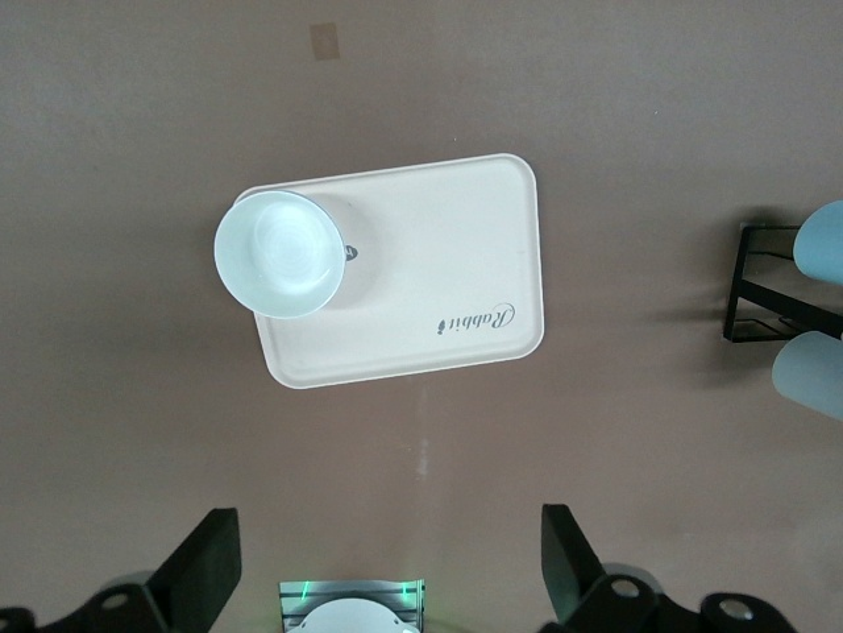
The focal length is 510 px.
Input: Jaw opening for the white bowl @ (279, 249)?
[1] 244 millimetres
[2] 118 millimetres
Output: 2
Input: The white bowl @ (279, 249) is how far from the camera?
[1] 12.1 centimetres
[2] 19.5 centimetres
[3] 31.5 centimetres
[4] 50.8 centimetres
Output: 4
